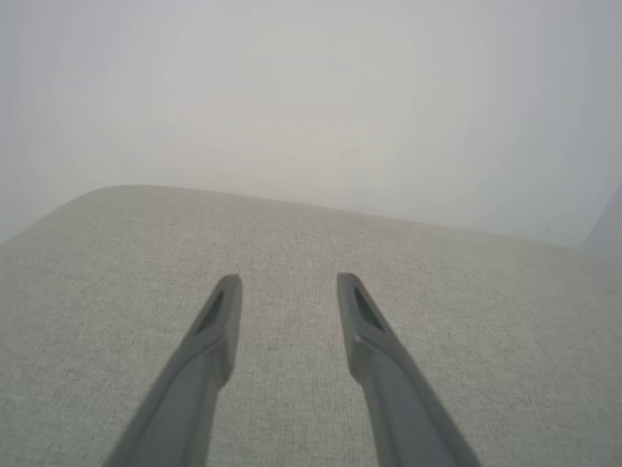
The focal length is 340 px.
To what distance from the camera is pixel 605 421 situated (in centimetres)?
24.5

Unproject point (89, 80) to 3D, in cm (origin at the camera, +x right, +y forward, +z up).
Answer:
(-42.3, 61.4, 29.3)

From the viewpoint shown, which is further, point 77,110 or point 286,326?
point 77,110

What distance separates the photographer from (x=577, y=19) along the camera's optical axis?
56.6cm

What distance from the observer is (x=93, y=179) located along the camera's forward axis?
711 mm

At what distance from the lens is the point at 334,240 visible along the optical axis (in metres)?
0.402

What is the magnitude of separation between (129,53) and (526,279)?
0.717m

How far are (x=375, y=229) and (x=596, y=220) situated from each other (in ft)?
2.042

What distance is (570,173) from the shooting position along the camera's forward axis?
0.701 metres

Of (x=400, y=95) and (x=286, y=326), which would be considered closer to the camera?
(x=286, y=326)

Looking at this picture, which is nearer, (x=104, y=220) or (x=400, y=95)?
(x=104, y=220)

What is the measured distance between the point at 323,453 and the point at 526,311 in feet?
0.805

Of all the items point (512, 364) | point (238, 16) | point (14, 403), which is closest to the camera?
point (14, 403)

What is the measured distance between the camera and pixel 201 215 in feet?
1.400

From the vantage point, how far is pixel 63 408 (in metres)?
0.196

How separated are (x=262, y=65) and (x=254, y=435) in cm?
58.5

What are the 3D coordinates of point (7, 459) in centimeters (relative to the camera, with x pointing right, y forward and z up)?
(-16.4, 16.9, -12.3)

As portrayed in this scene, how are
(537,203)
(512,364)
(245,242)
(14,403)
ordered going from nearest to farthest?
(14,403)
(512,364)
(245,242)
(537,203)

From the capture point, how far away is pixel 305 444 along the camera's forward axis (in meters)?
0.204

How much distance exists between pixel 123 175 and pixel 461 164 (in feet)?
2.321

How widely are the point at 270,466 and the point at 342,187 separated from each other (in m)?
0.580

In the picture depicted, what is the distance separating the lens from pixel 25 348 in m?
0.228

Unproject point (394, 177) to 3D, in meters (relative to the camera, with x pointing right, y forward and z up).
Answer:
(0.172, 0.705, 0.117)
